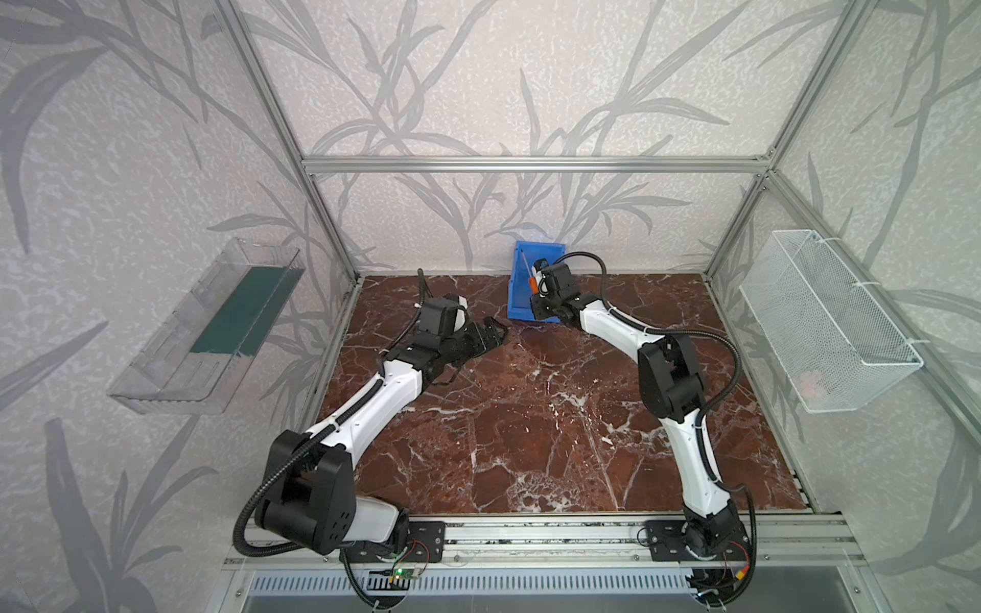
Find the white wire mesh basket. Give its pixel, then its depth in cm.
(849, 361), 62.3 cm
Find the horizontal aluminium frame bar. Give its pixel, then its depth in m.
(309, 164), 0.955 m
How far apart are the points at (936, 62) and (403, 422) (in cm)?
122.0
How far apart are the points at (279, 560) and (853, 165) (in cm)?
138.8
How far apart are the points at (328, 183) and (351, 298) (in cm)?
37.1
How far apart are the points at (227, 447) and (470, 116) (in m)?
0.88
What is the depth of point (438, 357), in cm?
64.0
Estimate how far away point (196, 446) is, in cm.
67.5
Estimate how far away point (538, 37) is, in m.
0.78
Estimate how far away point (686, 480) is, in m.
0.66
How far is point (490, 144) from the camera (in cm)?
94.7
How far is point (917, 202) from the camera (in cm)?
64.2
